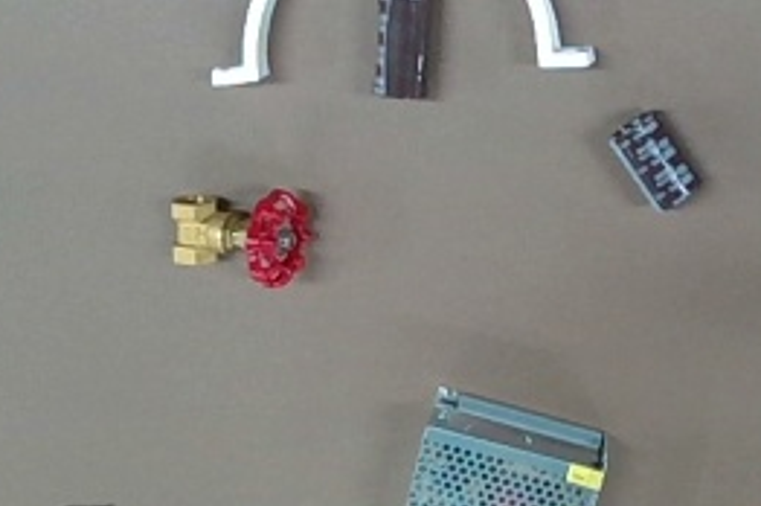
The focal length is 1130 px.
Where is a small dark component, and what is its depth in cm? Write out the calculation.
Position in the image: (646, 149)
Endpoints: (629, 120), (684, 202)
Size in the image = sqrt((684 - 629)^2 + (202 - 120)^2) = 99 px
Real size: about 5.1 cm
Depth = focal length * real size / size in the image = 1130 * 5.1 / 99 = 58.2 cm
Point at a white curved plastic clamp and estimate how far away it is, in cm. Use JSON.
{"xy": [556, 56], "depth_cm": 57.3}
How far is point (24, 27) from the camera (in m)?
0.615
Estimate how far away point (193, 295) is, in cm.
63.6
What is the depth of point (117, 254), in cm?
63.5
